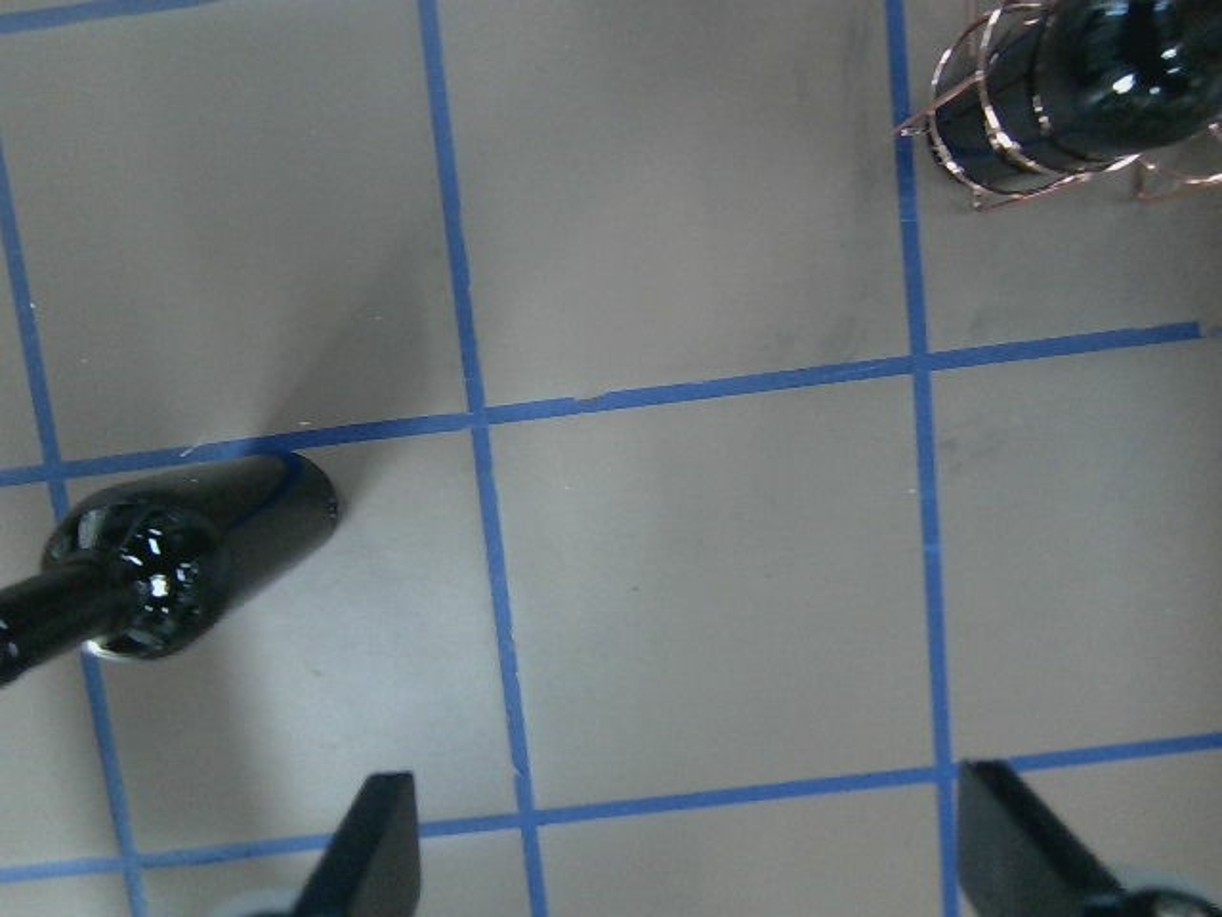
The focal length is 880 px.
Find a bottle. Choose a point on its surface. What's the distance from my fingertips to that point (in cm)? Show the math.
Where the fingertips would meet: pixel (682, 784), depth: about 16.0 cm
Bottle: pixel (149, 558), depth: about 33.0 cm
Forward = object depth - fingertip depth = 33.0 - 16.0 = 17.0 cm
Right of the fingertips: about -18.8 cm
Down from the fingertips: about -2.0 cm
Distance = sqrt(forward^2 + right^2 + down^2) = sqrt(17.0^2 + (-18.8)^2 + (-2.0)^2) = 25.4 cm
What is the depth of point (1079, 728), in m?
0.51
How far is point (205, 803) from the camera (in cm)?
52.0
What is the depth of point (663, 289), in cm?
47.8
